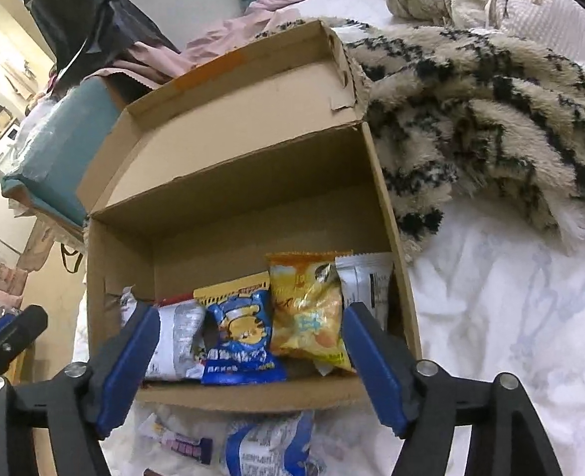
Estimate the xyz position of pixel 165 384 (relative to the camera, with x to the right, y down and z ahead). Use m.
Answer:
(-0.116, 0.142, 0.251)

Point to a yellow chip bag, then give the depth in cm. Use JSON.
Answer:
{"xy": [303, 310], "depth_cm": 23.1}

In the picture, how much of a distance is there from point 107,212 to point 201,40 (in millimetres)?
1034

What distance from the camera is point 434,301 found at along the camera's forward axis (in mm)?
253

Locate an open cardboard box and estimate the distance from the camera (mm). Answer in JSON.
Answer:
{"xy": [234, 206], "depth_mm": 306}

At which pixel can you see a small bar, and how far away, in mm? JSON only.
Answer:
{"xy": [184, 443], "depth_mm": 242}

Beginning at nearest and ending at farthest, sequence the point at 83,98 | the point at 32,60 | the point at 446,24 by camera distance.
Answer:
the point at 446,24 → the point at 83,98 → the point at 32,60

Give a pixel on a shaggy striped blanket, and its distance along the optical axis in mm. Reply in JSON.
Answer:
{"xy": [503, 121], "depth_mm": 201}

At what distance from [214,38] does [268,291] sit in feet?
3.608

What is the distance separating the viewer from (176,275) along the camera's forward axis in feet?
1.113

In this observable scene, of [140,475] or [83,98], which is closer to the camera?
[140,475]

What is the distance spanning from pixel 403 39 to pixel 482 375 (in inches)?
12.70

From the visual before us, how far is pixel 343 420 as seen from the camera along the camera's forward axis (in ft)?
0.738

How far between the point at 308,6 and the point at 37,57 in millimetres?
3172

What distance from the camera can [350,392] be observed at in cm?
18.2

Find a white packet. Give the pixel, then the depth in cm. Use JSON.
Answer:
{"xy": [366, 288], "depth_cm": 22.8}

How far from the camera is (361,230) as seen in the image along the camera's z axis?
0.287m

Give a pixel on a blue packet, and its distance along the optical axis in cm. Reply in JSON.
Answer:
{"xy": [241, 335], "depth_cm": 26.1}

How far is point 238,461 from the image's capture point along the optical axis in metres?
0.187

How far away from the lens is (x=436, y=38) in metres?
0.252

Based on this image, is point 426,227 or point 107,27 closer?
point 426,227

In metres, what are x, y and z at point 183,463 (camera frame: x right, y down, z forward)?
(-0.103, 0.235, 0.240)

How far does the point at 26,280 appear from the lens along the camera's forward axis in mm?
1634
